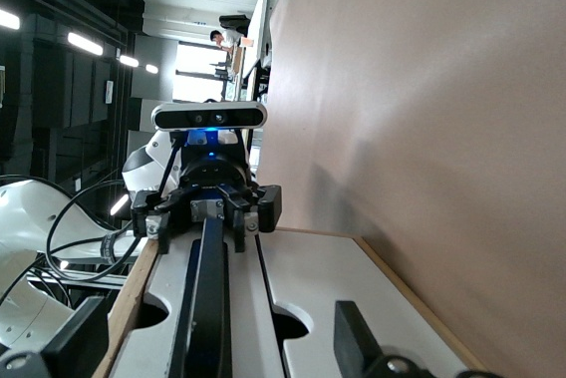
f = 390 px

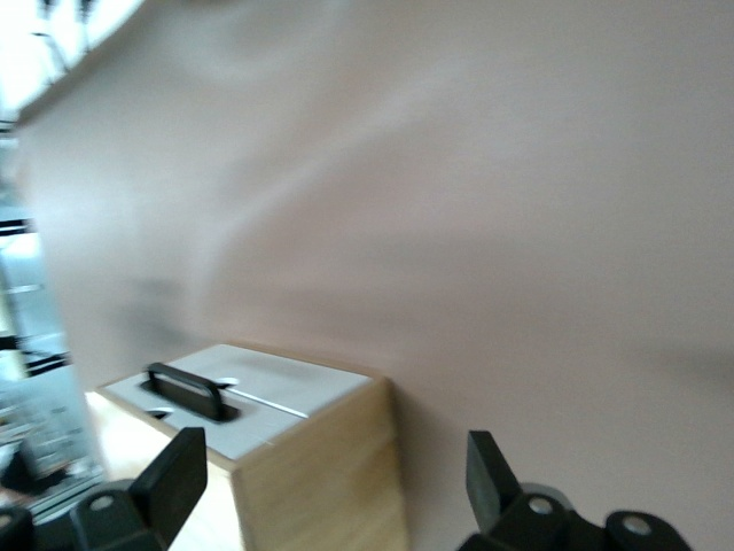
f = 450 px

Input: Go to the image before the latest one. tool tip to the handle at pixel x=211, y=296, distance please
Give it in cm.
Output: ~1.2 cm
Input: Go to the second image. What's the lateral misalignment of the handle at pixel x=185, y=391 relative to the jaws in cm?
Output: 19.3 cm to the left
